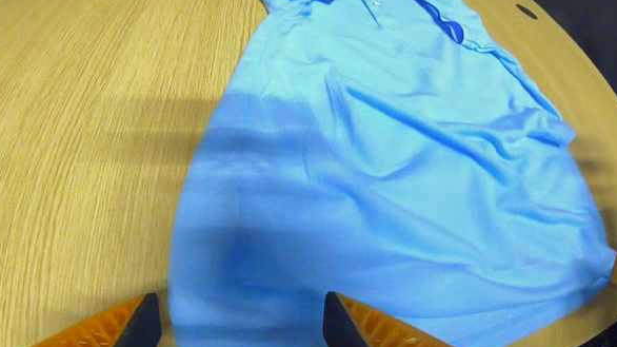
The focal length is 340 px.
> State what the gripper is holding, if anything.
Nothing; it is open
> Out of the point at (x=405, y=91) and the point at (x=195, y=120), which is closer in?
point at (x=195, y=120)
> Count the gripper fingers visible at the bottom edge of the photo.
Two
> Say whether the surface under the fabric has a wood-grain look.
Yes, the surface has a wood-grain look.
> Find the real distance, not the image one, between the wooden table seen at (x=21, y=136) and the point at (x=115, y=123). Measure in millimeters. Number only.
84
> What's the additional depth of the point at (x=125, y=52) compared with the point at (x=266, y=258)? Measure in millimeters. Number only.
73
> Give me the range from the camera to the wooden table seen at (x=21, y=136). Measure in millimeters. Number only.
189
